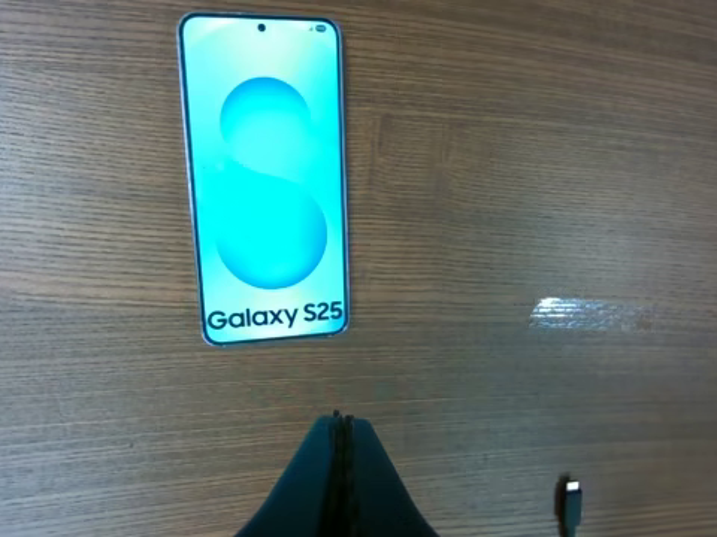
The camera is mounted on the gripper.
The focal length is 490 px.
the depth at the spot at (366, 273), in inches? 9.7 inches
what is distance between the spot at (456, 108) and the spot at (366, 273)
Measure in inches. 3.7 inches
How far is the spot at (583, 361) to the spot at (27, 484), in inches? 11.8 inches
